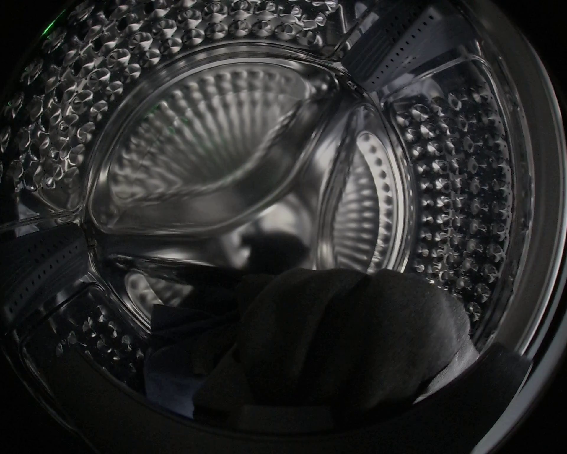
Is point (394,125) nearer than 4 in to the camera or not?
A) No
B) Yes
A)
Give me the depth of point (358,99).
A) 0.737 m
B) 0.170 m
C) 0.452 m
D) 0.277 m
B)
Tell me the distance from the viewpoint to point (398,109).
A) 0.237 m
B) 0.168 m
B)
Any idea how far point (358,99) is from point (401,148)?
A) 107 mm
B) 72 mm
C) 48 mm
A)
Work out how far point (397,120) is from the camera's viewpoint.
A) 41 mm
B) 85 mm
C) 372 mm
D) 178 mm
D)
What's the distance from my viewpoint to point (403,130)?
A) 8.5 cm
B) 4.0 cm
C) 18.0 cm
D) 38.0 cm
C)
